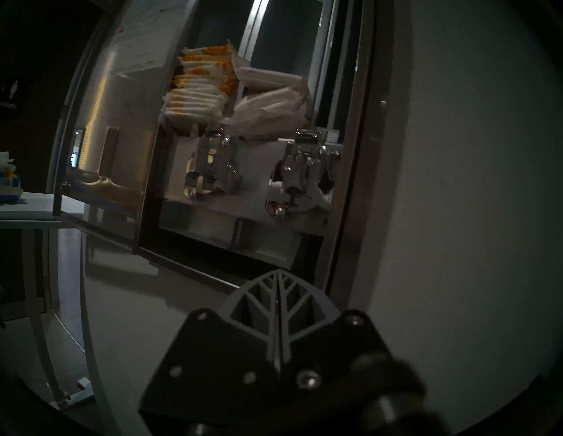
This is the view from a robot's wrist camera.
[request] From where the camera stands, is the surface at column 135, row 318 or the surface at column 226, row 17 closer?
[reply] The surface at column 226, row 17
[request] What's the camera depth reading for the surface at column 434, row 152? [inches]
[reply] 8.7 inches
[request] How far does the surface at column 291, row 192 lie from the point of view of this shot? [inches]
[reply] 8.8 inches
